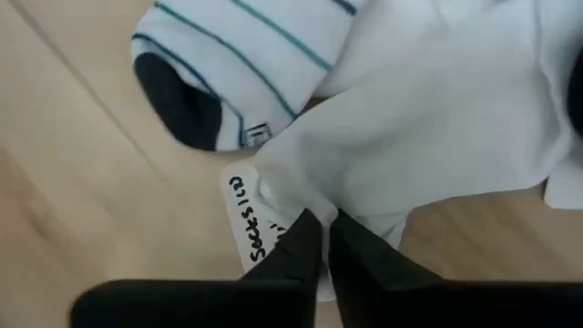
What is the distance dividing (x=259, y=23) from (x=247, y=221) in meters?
0.073

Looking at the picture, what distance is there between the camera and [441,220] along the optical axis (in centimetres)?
10.6

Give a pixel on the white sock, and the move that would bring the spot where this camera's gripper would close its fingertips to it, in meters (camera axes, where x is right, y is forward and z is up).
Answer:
(428,137), offset (0.037, -0.006, 0.030)

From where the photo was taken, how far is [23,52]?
0.129 meters

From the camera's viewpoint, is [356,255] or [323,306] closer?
[356,255]

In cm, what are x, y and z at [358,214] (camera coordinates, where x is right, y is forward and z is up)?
(2.3, 10.8, -1.7)

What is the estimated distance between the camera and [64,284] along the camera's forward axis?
11.8 cm

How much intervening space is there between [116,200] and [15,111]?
0.062 m

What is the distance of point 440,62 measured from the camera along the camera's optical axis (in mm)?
99

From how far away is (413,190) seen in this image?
0.106 meters

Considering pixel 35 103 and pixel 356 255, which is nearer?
pixel 356 255

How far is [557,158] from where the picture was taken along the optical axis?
0.101 meters

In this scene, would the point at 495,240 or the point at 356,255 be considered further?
the point at 495,240

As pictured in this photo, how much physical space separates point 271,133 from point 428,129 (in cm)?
5.6

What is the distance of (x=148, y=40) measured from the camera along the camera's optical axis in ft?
0.363

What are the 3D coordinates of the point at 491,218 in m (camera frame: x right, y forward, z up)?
(0.070, 0.104, -0.018)

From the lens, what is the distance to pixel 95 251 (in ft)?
0.387

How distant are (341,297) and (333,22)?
0.089 meters
